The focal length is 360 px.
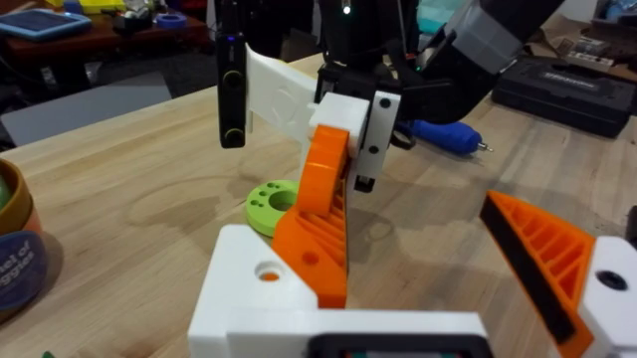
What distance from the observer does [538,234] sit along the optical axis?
4.59 inches

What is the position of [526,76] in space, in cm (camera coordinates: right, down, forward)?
(41.7, -21.2, 71.9)

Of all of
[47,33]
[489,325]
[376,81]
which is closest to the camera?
[376,81]

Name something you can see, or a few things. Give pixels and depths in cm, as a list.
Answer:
- holder (263, 216): 38.8 cm

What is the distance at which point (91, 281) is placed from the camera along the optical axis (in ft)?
1.09

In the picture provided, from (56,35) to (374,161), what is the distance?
1266mm

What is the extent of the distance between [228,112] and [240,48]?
5.7 centimetres

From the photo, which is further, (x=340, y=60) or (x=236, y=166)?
(x=236, y=166)

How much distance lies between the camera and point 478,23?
11.29 inches

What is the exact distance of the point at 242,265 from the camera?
0.09 metres

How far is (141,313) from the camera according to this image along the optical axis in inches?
12.22

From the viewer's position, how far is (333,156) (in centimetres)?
15.6

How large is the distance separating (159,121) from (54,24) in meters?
0.88

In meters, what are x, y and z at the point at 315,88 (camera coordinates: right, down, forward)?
(0.000, -0.069, 0.265)

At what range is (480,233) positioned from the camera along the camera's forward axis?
415 mm

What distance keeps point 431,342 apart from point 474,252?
360 millimetres

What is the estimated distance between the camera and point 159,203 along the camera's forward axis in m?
0.42

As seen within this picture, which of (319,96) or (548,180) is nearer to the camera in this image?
(319,96)
